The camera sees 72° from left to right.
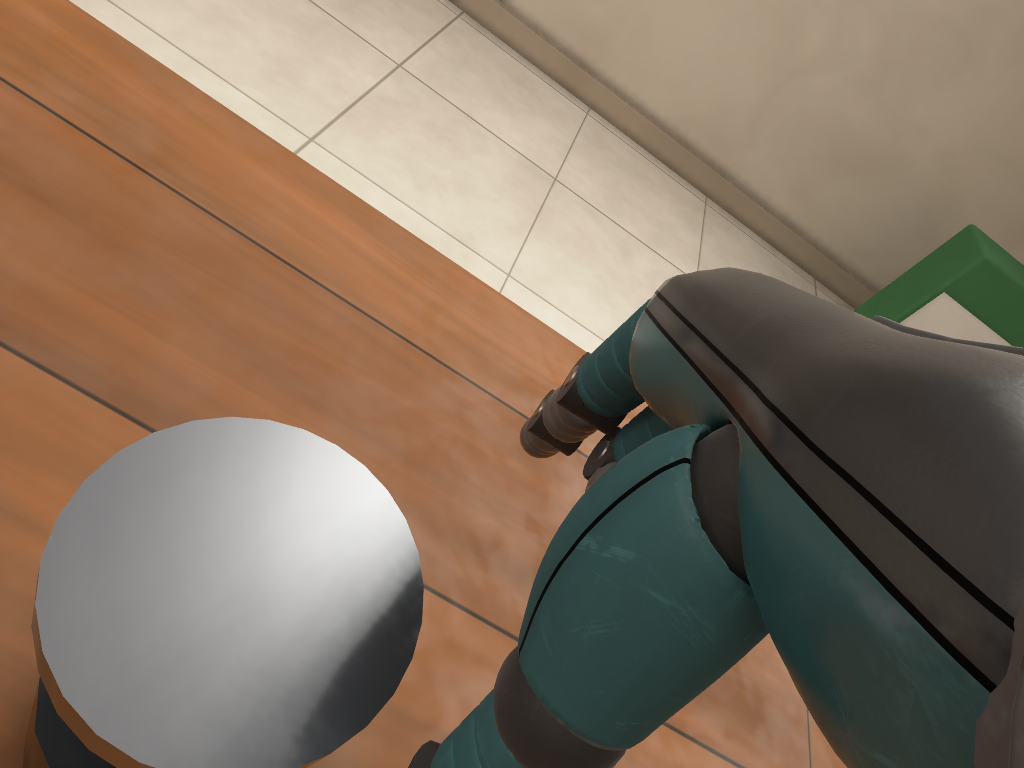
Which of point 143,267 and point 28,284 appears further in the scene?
point 143,267

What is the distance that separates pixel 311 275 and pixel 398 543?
294 mm

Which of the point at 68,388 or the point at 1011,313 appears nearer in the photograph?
the point at 68,388

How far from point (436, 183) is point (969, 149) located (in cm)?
201.3

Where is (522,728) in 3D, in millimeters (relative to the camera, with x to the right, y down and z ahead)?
(2, 50, 103)

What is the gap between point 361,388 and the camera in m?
0.396

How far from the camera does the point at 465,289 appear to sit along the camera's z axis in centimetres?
49.4

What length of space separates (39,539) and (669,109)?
112.11 inches

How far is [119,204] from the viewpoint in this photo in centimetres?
38.1

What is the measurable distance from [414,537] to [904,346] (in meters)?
0.309

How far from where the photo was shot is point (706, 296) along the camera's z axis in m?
0.115

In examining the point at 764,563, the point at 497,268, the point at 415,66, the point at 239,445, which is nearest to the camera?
the point at 764,563

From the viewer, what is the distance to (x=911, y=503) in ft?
0.200

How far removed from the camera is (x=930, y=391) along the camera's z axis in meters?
0.066

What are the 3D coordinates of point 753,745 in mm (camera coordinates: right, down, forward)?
(137, 205, 399)

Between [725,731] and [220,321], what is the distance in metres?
0.357

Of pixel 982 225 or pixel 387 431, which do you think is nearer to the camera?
pixel 387 431

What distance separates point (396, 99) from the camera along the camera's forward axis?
208.1cm

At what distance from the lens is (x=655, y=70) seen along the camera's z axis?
2.679m

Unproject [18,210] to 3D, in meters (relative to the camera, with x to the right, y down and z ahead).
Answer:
(-0.244, -0.086, 0.348)

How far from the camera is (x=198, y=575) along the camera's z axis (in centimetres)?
14.0

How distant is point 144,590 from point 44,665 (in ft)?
0.062

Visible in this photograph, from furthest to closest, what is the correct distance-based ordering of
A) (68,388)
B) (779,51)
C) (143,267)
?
(779,51)
(143,267)
(68,388)
